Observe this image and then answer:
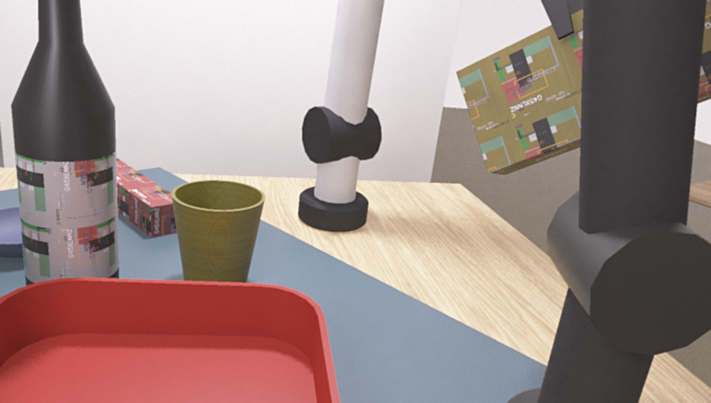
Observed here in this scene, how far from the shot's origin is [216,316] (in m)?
0.507

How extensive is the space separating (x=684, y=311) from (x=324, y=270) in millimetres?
404

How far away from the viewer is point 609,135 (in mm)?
313

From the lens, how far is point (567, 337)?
36.9cm

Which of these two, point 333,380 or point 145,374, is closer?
point 333,380

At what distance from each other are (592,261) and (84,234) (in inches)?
15.30

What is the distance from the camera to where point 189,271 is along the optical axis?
1.888 ft

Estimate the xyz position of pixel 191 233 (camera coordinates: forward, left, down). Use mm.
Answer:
(551, 155, 31)

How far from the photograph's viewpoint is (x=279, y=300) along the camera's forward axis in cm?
50.6

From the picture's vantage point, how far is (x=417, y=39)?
1.099 m

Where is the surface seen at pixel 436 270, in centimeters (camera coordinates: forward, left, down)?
(69.7, -9.7, 8.3)

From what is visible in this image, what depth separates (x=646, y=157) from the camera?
0.307 meters

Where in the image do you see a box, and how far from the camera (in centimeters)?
(144, 202), 68.6 centimeters

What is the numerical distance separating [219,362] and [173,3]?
707mm

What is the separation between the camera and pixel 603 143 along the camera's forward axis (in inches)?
12.51

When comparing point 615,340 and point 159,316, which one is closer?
point 615,340

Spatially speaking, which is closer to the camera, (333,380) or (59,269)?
(333,380)

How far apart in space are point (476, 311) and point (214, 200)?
0.302m
